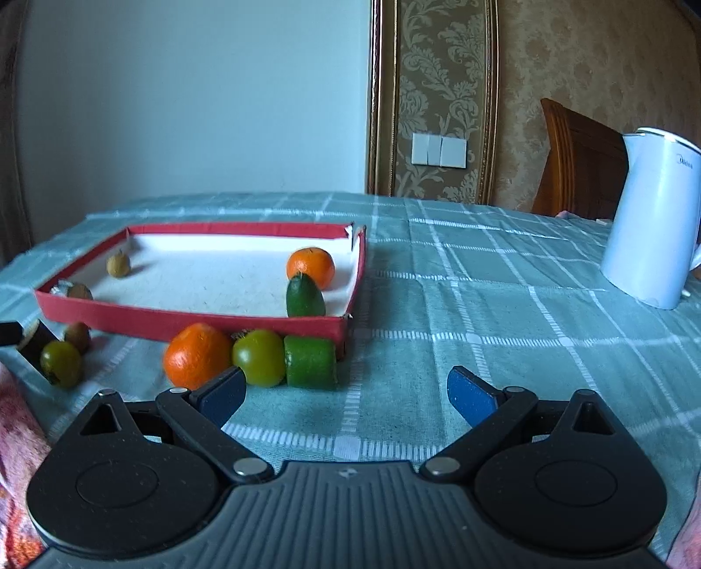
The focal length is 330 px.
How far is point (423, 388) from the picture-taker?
0.648ft

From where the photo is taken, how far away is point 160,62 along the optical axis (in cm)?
67.1

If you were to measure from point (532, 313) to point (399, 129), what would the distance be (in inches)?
28.00

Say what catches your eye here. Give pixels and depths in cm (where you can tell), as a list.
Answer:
- kettle (653, 219)
- loose orange (197, 355): 17.1 cm

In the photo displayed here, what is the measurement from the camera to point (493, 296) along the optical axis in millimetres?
306

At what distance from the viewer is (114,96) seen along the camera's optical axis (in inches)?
26.70

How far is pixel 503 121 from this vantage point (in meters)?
0.89

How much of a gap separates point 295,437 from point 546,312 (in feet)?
0.86

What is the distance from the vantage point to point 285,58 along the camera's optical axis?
0.74 meters

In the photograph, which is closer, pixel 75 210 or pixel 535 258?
pixel 535 258

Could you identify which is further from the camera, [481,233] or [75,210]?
[75,210]

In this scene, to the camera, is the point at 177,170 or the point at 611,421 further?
the point at 177,170

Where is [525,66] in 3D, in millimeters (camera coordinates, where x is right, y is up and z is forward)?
(610, 774, 801)

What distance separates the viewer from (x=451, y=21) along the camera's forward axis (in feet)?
2.21

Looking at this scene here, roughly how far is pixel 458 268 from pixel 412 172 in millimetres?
608

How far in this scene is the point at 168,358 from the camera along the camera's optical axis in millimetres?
174

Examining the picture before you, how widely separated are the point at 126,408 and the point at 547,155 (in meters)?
1.31

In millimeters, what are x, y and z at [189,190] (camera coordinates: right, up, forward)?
(-474, 305, 870)
